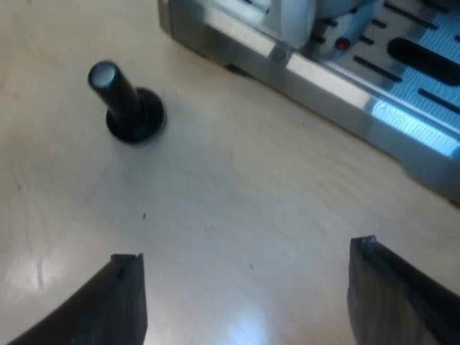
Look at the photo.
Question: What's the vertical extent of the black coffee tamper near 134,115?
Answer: About 6.9 cm.

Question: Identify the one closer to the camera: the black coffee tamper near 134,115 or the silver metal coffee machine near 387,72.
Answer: The silver metal coffee machine.

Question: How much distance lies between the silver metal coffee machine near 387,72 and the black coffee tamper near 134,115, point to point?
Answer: About 19.5 cm.

